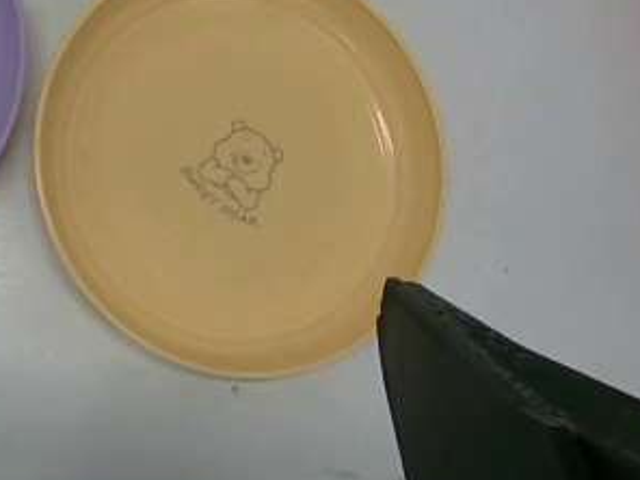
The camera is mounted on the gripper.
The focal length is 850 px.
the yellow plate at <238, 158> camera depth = 0.405 meters
